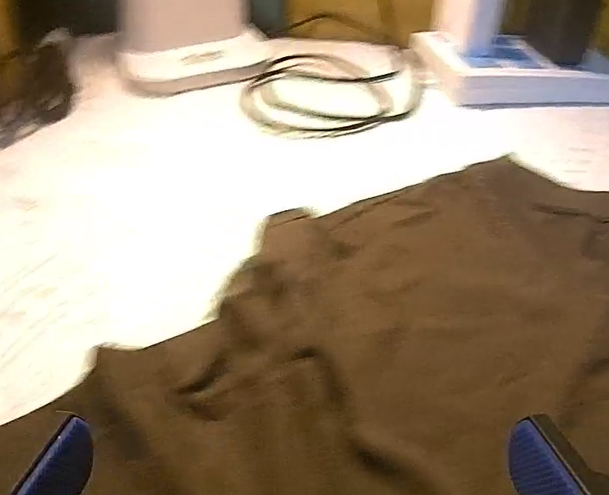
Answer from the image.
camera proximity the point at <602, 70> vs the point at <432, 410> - The point at <432, 410>.
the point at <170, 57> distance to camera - 32.0 cm.
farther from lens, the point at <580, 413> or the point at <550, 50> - The point at <550, 50>.
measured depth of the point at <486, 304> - 20.2 cm.
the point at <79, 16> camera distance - 34.5 cm.
